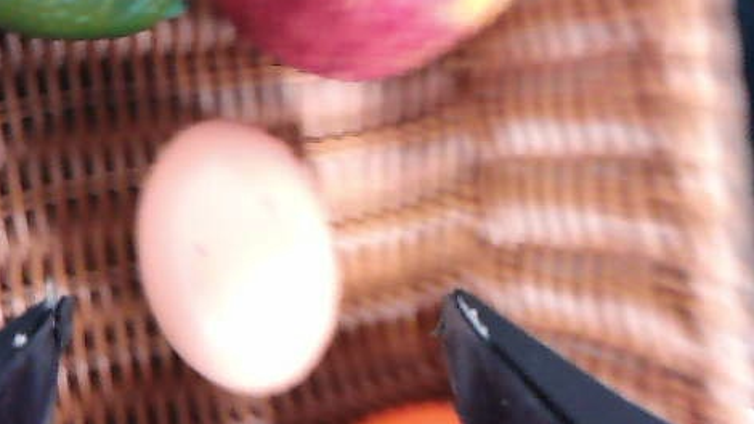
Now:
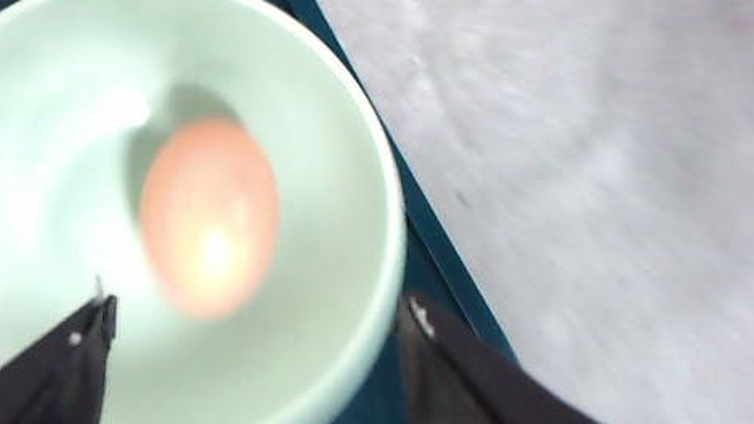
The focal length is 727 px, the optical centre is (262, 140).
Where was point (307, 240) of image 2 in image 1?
out of view
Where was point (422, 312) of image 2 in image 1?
on the gripper
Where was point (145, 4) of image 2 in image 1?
out of view
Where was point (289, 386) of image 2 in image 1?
out of view
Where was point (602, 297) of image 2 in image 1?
out of view
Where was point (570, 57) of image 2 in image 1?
out of view
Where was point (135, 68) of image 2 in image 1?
out of view
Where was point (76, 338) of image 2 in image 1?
on the gripper
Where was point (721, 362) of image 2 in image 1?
out of view
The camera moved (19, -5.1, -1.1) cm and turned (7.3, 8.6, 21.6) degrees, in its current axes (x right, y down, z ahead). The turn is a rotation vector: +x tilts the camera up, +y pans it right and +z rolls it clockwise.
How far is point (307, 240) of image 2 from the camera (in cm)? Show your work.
In image 1: out of view, so can't triangulate
Depth ≈ 23.3 cm
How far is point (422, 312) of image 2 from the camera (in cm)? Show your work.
In image 1: it moves with the camera, so can't triangulate
Depth ≈ 11.6 cm
